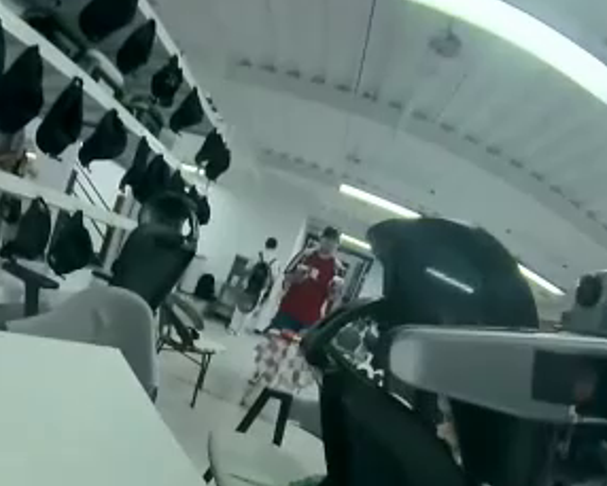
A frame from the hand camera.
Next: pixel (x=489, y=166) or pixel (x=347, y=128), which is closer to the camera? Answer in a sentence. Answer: Between pixel (x=489, y=166) and pixel (x=347, y=128), the one that comes first in depth is pixel (x=489, y=166).
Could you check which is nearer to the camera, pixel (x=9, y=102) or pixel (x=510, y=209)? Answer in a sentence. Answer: Weighing pixel (x=9, y=102) against pixel (x=510, y=209) for camera distance, the nearer is pixel (x=9, y=102).
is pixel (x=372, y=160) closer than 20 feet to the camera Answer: yes
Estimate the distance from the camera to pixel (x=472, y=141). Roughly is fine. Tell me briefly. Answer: The camera depth at pixel (x=472, y=141) is 11 feet.
